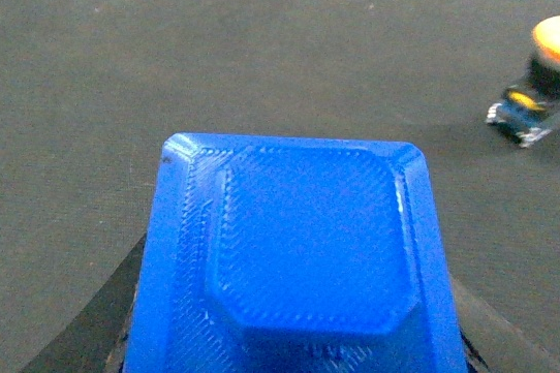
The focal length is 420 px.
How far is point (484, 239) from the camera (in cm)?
24.6
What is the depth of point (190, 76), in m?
0.37
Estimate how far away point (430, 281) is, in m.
0.06
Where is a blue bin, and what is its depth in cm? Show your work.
Location: (293, 258)
Opposite edges: (145, 253), (443, 253)
Apparent size = 443 - 145 = 298 px
True size: about 4.5 cm
Depth = focal length * true size / apparent size = 420 * 4.5 / 298 = 6.3 cm
